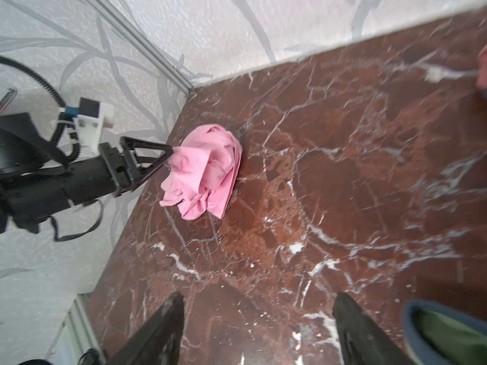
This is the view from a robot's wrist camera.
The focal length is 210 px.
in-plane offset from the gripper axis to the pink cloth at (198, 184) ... left 104 mm; down 85 mm
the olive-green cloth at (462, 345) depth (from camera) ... 159 mm
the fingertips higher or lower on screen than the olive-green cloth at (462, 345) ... higher
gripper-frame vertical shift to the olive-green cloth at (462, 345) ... down 88 mm
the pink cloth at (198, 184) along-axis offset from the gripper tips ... 278 mm
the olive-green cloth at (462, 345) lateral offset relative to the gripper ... right 160 mm
